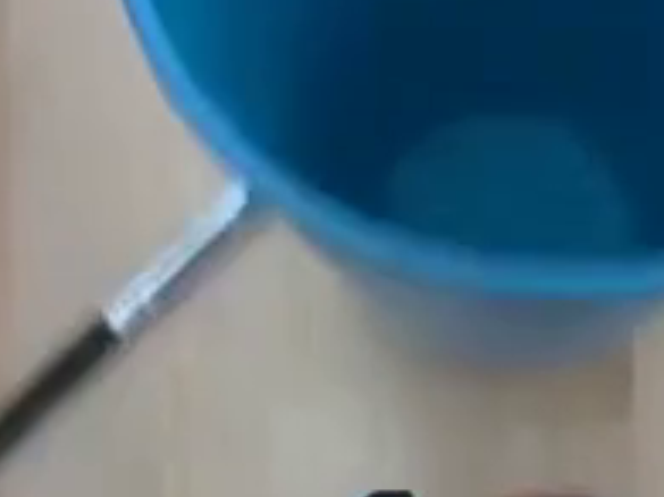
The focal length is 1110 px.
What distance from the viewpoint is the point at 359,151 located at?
215 millimetres

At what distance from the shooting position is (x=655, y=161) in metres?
0.20

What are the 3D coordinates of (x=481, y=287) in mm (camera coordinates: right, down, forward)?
(14, 4, 98)

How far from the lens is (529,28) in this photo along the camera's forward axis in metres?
0.20

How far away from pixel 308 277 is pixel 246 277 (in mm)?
12

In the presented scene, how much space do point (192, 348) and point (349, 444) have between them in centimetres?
3.7

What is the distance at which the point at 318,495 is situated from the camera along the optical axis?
21.5 cm

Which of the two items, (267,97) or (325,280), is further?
(325,280)

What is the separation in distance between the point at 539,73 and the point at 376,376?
0.07 meters

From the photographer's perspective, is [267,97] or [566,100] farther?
[566,100]

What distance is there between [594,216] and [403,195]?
3.9 cm

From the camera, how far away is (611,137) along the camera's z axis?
217mm

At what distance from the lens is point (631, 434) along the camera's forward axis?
21.0 cm

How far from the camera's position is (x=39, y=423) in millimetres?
225

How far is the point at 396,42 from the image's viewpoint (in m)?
0.20

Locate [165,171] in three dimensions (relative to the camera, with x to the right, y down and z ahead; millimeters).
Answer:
(-33, -15, 237)

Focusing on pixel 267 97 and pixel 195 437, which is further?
pixel 195 437

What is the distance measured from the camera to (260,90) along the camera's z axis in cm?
15.1

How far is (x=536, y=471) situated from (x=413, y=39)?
85 millimetres

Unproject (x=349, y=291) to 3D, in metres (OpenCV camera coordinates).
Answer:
(0.004, 0.009, 0.225)
